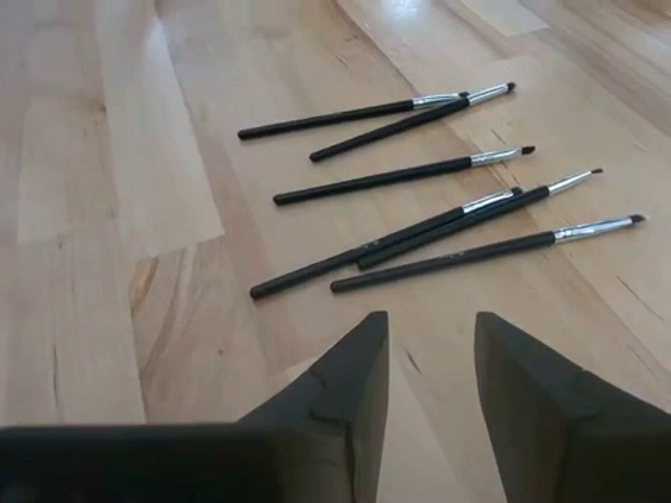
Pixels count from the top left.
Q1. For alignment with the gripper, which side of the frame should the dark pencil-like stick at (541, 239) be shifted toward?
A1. left

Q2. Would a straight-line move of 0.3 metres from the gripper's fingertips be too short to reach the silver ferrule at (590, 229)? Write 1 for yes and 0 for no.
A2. 0

